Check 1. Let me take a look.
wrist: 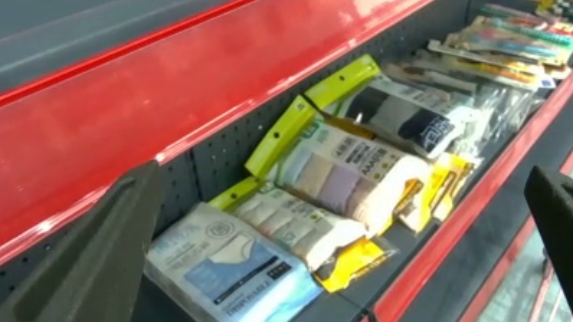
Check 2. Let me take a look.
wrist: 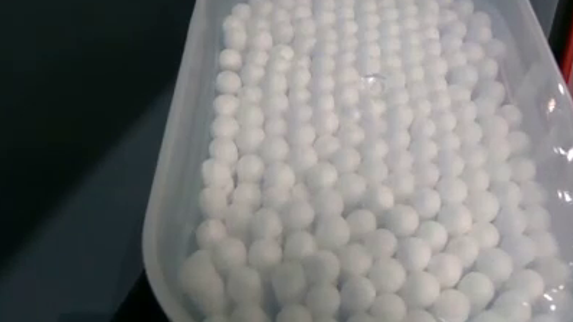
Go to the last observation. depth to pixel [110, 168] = 18.1 cm
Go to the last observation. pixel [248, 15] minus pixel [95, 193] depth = -5.5 cm
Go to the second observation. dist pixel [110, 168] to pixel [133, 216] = 2.4 cm
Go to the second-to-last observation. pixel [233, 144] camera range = 75.2 cm
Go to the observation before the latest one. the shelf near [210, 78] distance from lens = 18.8 cm
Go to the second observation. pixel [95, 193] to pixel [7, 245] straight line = 3.2 cm
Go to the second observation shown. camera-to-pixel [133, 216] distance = 16.8 cm
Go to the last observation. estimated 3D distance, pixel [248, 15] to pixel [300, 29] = 1.3 cm
